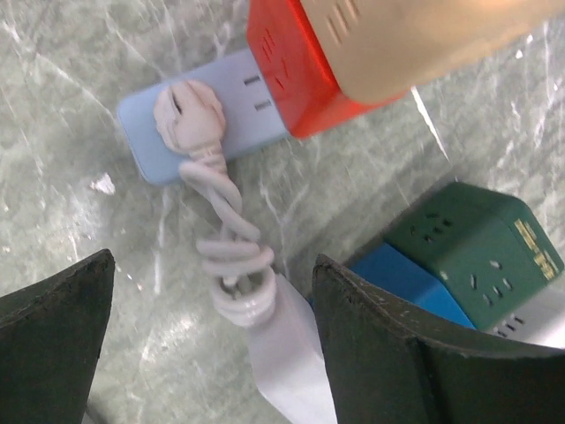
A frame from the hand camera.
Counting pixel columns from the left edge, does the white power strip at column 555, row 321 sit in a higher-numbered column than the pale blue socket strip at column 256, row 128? yes
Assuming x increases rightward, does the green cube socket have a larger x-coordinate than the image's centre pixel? yes
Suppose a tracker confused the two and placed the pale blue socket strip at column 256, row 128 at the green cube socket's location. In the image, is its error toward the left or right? right
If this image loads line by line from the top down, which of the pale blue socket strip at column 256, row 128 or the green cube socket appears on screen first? the pale blue socket strip
